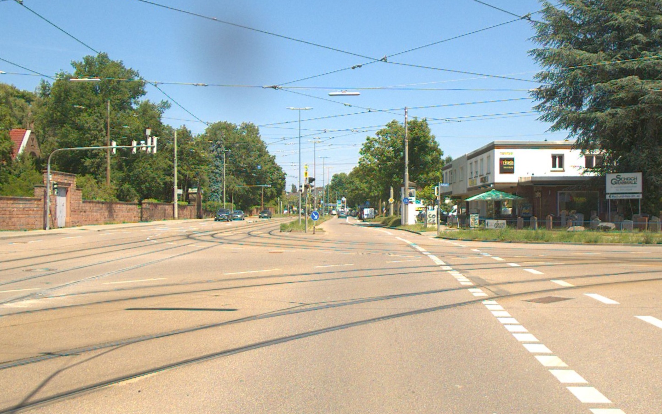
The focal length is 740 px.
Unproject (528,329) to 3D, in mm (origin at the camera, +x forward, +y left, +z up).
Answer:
(9658, -2591, -1536)

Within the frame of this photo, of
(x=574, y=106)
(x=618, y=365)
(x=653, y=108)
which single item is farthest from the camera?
(x=574, y=106)

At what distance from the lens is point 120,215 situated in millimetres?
69915

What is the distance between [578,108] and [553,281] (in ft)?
123

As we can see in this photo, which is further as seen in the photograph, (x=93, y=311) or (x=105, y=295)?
(x=105, y=295)

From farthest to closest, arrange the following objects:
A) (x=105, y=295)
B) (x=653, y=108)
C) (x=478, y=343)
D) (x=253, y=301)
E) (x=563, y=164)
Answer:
(x=563, y=164)
(x=653, y=108)
(x=105, y=295)
(x=253, y=301)
(x=478, y=343)

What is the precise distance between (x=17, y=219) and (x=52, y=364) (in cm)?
4402

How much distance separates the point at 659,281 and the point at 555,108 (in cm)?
3235

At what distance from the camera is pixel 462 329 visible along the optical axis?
32.1 feet

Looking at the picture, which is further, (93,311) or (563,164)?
(563,164)

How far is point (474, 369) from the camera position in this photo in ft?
24.1

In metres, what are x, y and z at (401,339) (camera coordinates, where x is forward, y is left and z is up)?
(8.99, -0.86, -1.53)

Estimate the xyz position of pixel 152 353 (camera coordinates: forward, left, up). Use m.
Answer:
(8.06, 1.91, -1.49)

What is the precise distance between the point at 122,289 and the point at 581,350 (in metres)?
9.46

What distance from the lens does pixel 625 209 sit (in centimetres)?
4936

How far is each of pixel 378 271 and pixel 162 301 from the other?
7.58 meters

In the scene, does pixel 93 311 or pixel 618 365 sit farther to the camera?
pixel 93 311

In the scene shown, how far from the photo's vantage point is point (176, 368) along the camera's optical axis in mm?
7413

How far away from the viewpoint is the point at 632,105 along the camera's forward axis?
44437mm

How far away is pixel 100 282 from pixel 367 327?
847 cm

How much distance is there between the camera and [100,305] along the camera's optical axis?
39.8 feet

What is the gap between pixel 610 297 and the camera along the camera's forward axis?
13078mm

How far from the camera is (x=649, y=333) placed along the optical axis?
933 centimetres
